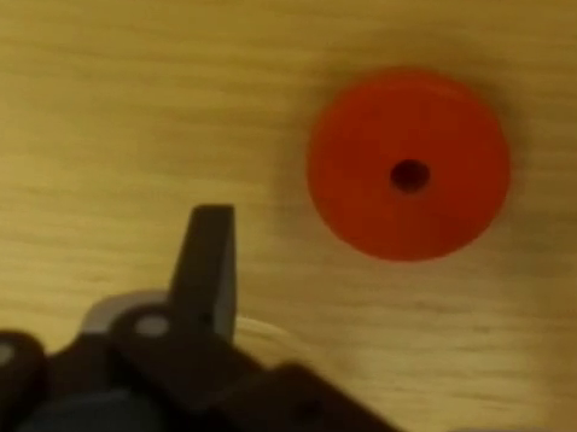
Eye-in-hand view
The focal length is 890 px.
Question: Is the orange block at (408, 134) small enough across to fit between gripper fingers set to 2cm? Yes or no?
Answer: No.

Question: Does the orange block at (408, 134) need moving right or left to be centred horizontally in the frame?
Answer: left

